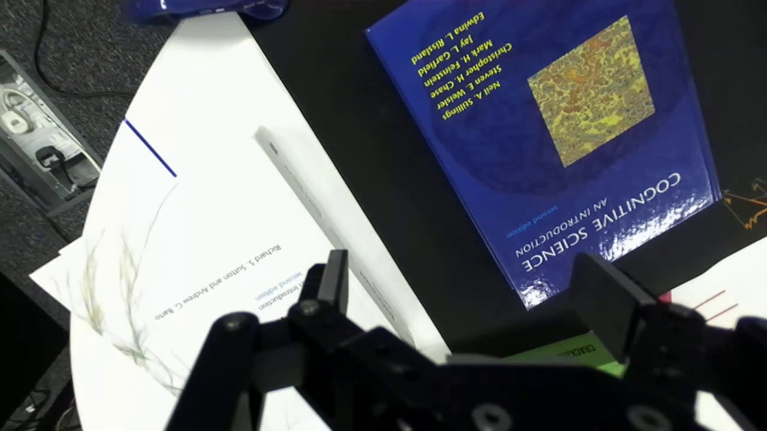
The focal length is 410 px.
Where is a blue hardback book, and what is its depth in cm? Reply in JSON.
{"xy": [544, 84], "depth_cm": 27.5}
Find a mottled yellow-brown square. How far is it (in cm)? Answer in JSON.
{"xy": [589, 88], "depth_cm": 28.1}
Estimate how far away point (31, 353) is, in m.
1.054
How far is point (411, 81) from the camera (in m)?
0.263
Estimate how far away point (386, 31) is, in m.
0.250
